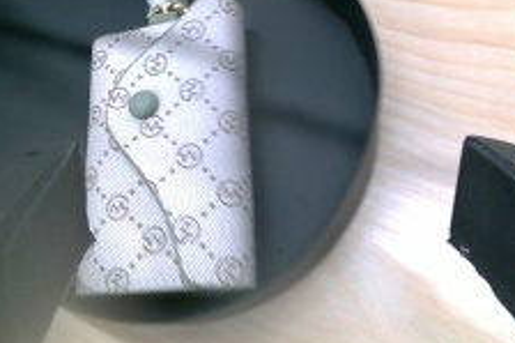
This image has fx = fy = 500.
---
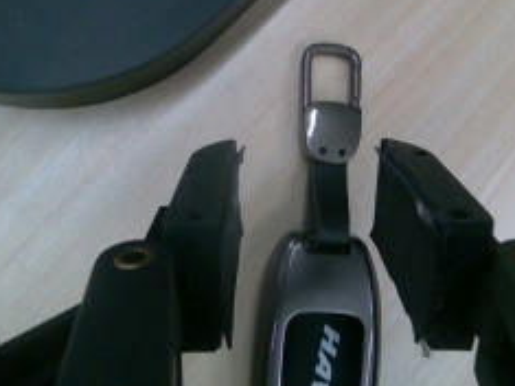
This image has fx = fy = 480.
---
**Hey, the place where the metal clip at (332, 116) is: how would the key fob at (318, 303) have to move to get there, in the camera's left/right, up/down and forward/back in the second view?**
0.6 cm right, then 5.8 cm up, then 1.5 cm forward

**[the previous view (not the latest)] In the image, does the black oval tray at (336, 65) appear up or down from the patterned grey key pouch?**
Up

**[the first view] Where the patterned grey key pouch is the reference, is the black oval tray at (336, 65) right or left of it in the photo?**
Right

